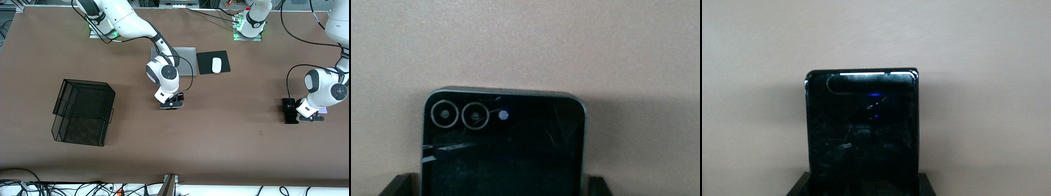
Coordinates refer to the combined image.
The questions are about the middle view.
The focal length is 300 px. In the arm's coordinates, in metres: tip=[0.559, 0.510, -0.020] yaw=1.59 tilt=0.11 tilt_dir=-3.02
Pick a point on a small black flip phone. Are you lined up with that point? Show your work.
Small black flip phone: at (501, 175)
Where the gripper would land: (503, 184)
Gap right in the picture ≈ 0.002 m
Gap up in the picture ≈ 0.016 m
Picture right, in the arm's axes = (cos(yaw), sin(yaw)) = (cos(1.59), sin(1.59)) = (-0.019, 1.000)
Picture up, in the arm's axes = (-sin(yaw), cos(yaw)) = (-1.000, -0.019)
Move = gap right × picture right + gap up × picture up = 0.002 × (-0.019, 1.000) + 0.016 × (-1.000, -0.019) = (-0.016, 0.002) m
Target = tip + move = (0.559, 0.510) + (-0.016, 0.002) = (0.543, 0.512) m
Distance to move = √((-0.016)² + 0.002²) = 0.016 m
Lined up (within 0.02 m)? 0.016 < 0.02, so yes
